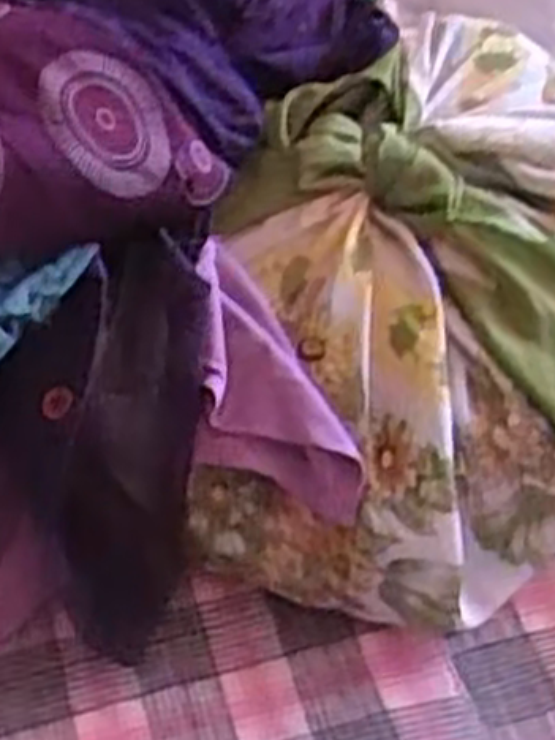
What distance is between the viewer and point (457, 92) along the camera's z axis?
0.715 metres

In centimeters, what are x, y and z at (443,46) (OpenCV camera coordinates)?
(9.4, -18.5, 72.5)

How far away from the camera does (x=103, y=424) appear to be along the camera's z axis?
0.643 metres

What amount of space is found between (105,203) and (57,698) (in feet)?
0.834

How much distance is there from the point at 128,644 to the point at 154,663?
0.054 ft

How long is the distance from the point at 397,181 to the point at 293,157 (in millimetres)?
61

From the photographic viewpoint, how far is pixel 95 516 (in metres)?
0.656

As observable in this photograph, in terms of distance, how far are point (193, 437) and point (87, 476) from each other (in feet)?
0.197

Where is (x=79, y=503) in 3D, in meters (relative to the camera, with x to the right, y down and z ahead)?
(-0.103, 0.069, 0.656)

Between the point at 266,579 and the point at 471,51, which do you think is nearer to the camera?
the point at 266,579

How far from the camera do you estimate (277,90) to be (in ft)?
2.408

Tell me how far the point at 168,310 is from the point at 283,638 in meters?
0.181

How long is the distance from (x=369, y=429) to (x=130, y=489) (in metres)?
0.126

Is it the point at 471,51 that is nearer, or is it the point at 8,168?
the point at 8,168

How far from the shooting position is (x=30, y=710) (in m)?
0.643

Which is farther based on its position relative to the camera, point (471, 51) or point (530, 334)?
point (471, 51)

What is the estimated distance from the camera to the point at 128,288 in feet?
2.084

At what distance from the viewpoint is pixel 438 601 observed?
2.094ft

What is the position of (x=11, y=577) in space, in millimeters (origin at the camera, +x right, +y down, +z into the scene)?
(-141, 111, 669)

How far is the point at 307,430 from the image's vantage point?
629 millimetres

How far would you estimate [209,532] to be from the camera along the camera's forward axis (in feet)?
2.131
